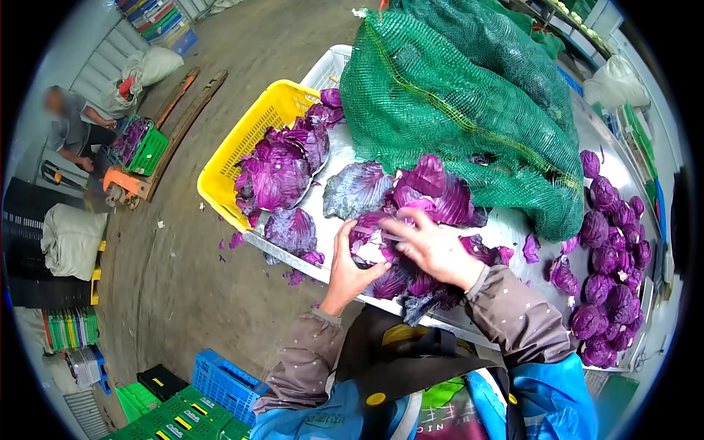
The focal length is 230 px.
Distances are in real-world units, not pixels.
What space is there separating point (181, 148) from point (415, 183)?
1822 millimetres

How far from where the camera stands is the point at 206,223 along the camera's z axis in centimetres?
132.6

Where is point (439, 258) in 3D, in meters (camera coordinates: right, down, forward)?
(0.128, 0.046, 0.284)

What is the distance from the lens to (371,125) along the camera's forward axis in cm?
39.5

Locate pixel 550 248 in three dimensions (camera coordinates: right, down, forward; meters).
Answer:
(0.564, 0.064, 0.419)

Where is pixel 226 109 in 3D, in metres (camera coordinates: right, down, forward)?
(-0.945, -0.917, 1.434)

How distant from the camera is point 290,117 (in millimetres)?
1001

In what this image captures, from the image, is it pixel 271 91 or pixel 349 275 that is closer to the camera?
pixel 349 275

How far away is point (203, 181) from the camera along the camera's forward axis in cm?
76.1

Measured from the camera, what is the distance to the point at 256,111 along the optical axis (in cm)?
80.0

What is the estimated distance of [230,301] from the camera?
125.9cm

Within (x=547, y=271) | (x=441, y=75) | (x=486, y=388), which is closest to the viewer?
(x=486, y=388)

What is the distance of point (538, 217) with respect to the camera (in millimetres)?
379

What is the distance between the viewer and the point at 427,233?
30.0cm

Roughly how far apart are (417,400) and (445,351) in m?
0.183

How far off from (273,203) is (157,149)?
62.99 inches

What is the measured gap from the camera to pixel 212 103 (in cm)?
143.0

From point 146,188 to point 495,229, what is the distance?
2.199 metres

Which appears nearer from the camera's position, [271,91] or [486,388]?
[486,388]

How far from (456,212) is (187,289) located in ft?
5.621

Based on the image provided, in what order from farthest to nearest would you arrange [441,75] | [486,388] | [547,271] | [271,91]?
[271,91] → [547,271] → [441,75] → [486,388]

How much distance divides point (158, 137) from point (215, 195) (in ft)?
3.589

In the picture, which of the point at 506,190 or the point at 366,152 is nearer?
the point at 506,190
